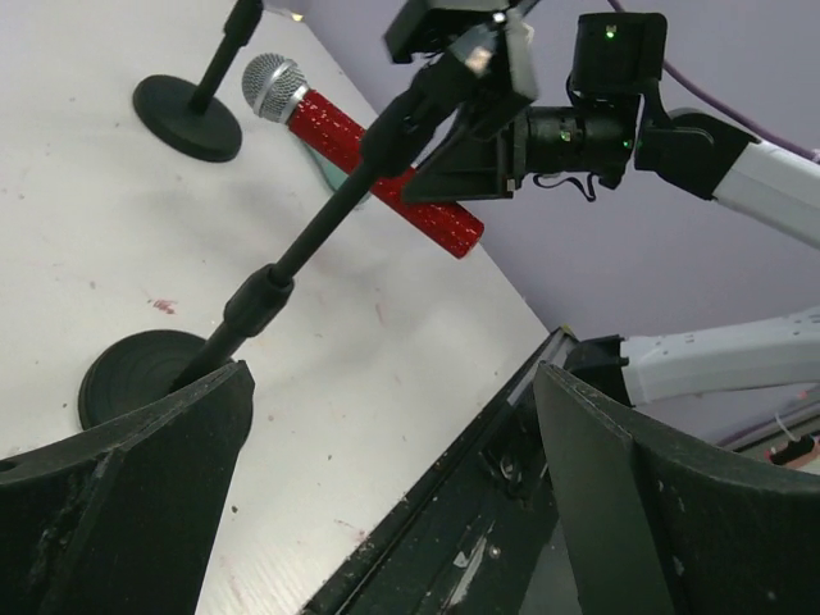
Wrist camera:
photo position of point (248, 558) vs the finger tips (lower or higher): lower
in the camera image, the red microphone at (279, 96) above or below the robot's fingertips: above
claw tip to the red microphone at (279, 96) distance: 31 centimeters
